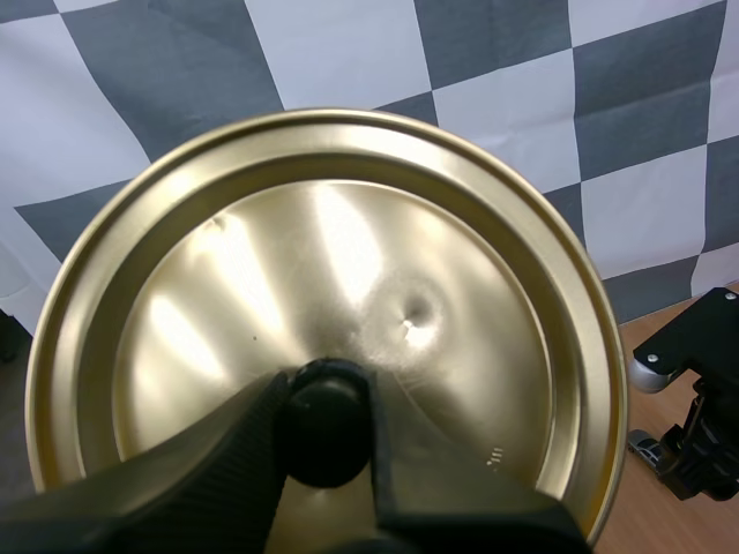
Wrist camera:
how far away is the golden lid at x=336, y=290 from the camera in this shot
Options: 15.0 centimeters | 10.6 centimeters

15.0 centimeters

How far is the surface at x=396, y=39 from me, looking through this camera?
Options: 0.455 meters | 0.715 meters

0.455 meters

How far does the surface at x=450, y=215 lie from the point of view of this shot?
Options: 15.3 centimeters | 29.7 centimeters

15.3 centimeters

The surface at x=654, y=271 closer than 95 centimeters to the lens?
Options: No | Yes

Yes

